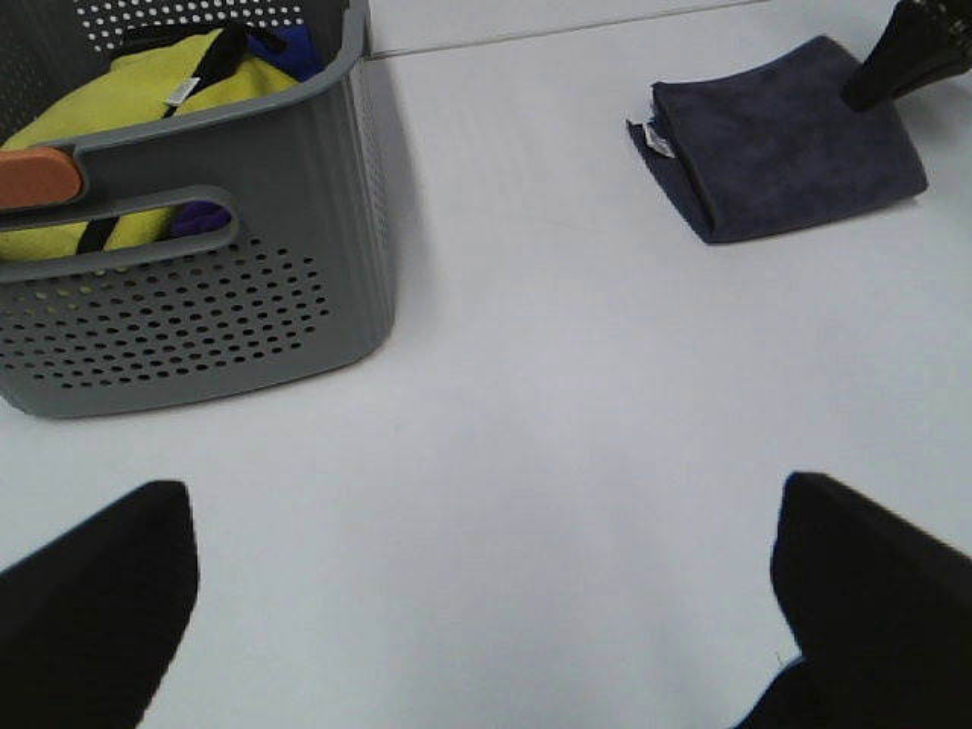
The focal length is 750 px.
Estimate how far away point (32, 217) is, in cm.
30.5
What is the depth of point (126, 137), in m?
0.289
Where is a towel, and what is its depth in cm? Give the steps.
Location: (782, 137)
Endpoints: (654, 179), (895, 110)
Size in pixels = √((895 - 654)² + (179 - 110)²) = 251 px
Physical size ≈ 17.0 cm
Depth = focal length · physical size / size in pixels = 750 · 17.0 / 251 = 50.8 cm
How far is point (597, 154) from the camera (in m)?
0.559
